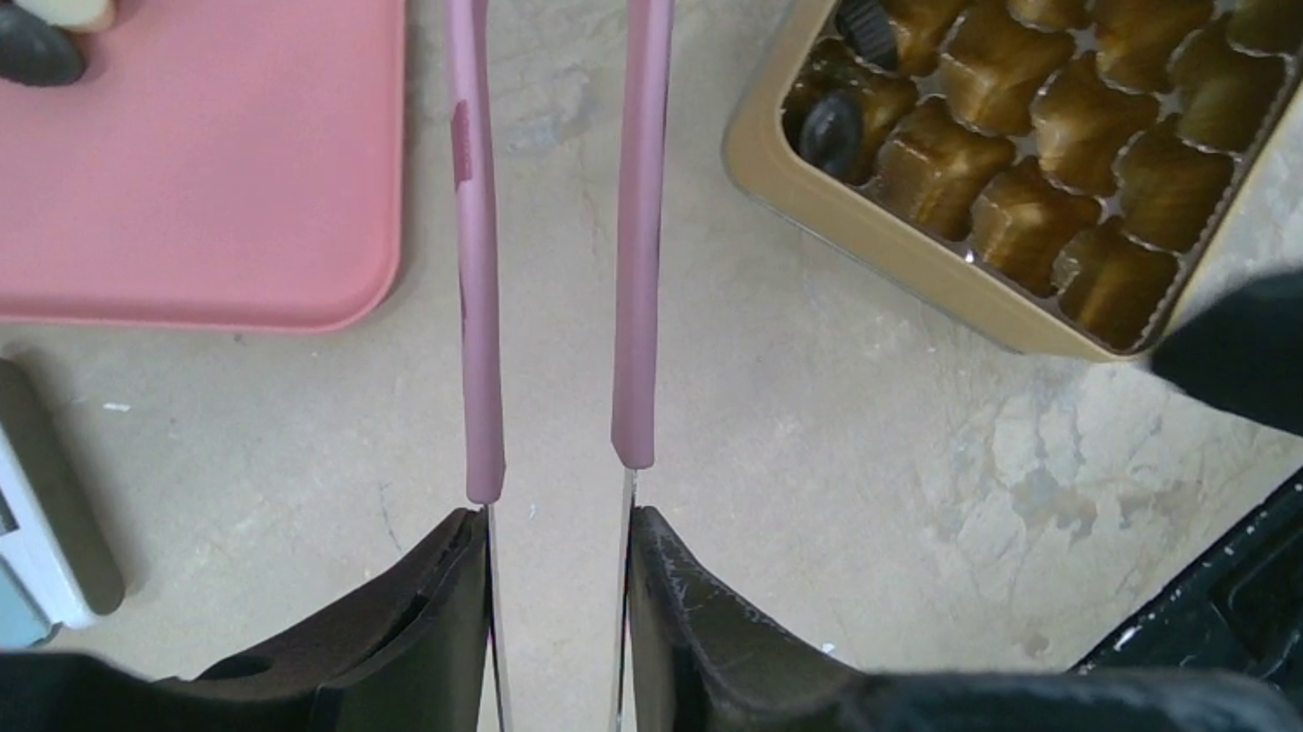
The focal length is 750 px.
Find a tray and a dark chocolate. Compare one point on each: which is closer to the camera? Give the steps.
Tray: at (171, 192), depth ~ 27.8 cm
Dark chocolate: at (6, 39), depth ~ 24.6 cm
Comparison: 24.6 < 27.8
Closer to the camera: dark chocolate
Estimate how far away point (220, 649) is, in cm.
30.4
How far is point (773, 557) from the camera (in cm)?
33.5
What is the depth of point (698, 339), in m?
0.317
